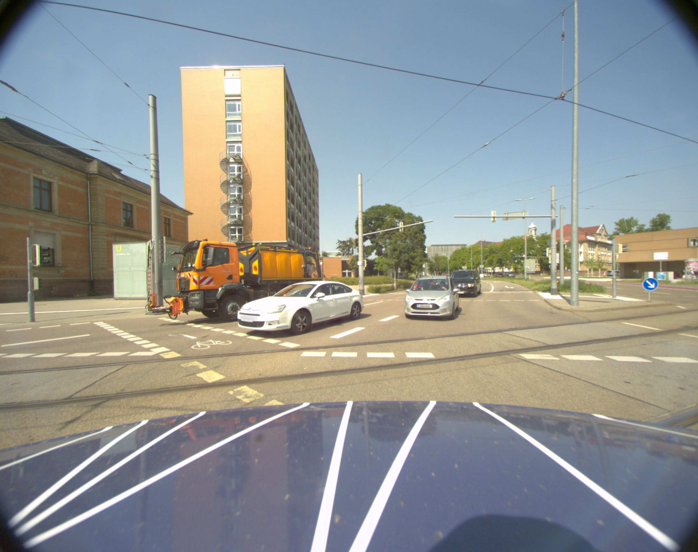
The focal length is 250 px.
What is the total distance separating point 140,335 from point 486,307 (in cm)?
1529

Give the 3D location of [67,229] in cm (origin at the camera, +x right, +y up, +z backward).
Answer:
(-2341, 408, -2026)

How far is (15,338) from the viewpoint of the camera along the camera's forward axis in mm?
7931

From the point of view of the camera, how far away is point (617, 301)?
14.4 m

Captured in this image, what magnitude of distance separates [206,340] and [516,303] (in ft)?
52.0

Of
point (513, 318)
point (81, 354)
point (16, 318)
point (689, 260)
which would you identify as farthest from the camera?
point (689, 260)

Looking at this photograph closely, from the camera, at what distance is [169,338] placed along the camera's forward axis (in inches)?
287

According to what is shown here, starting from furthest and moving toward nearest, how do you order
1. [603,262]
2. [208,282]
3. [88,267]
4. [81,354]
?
[603,262] → [88,267] → [208,282] → [81,354]

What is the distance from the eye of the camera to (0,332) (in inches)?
358

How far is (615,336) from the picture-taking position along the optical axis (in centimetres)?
656

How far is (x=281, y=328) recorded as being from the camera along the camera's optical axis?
6151 millimetres

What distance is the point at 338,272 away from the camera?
47591 mm

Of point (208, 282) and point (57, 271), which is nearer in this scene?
point (208, 282)

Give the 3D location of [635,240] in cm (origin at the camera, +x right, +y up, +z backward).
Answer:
(4688, 636, -4035)

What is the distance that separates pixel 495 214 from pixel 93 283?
34405 mm

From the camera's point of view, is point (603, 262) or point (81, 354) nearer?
point (81, 354)

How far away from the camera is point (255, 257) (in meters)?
10.3

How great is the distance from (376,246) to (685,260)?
169 feet

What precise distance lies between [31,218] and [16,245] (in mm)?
2202

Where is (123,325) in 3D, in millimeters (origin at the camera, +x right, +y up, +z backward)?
(-9145, -1906, -9893)

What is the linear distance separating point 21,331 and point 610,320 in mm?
21678

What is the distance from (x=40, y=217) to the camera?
727 inches

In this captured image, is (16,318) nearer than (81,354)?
No
